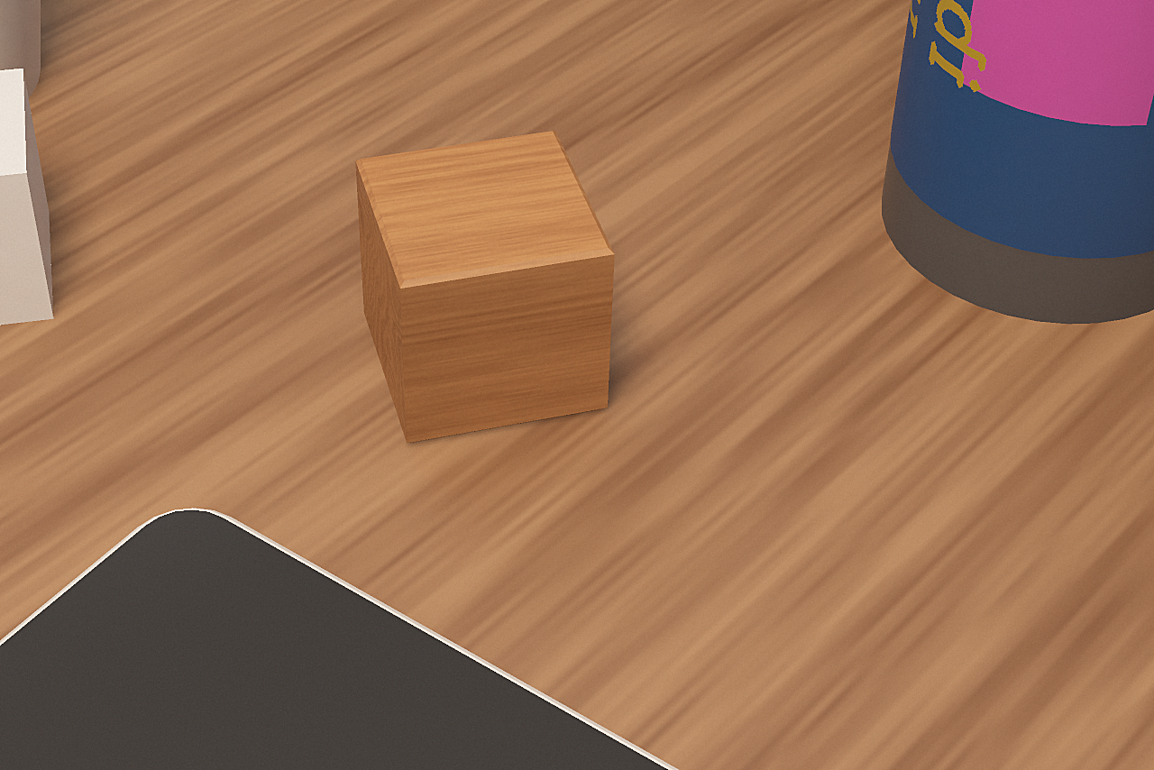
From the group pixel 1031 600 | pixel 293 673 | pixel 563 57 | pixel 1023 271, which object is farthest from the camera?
pixel 563 57

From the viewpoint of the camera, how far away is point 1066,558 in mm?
333

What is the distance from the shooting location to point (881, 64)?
437 millimetres

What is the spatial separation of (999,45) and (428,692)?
0.142 meters

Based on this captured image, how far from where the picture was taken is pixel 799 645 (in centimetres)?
31.8

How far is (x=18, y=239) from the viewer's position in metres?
0.357

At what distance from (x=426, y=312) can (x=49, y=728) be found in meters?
0.086

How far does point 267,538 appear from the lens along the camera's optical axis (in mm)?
322

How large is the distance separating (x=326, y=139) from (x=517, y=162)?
7.5 centimetres

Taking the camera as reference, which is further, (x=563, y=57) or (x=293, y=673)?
(x=563, y=57)

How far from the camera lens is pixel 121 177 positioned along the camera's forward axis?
0.402m

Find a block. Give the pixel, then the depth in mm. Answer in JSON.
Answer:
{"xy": [485, 284], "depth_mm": 330}

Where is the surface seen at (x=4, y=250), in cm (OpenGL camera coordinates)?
(-9.7, 2.3, -35.8)

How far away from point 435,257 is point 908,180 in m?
0.097

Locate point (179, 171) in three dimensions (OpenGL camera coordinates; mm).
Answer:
(-76, 41, -403)

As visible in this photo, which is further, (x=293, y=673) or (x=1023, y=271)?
(x=1023, y=271)

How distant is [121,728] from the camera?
29.3 cm

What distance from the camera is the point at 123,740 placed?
0.291 meters
